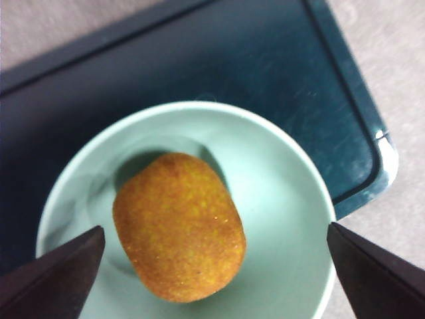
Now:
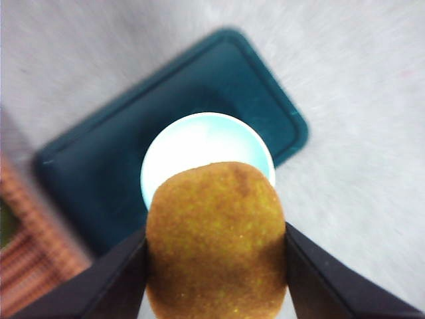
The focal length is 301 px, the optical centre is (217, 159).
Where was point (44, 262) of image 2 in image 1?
out of view
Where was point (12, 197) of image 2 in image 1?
out of view
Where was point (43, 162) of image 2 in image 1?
out of view
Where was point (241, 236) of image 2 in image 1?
moved
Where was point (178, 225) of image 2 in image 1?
moved
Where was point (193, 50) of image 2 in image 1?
out of view
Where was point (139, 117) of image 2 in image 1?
[94, 93]
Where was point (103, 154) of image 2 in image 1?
[10, 154]
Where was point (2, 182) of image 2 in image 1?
out of view
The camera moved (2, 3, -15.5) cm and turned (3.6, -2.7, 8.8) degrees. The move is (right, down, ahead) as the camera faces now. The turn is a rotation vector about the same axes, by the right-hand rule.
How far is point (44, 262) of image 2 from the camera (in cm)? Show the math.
Same point in image 1: out of view, so can't triangulate
Estimated depth ≈ 30.5 cm
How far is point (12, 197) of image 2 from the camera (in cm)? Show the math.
Same point in image 1: out of view, so can't triangulate
Estimated depth ≈ 25.7 cm
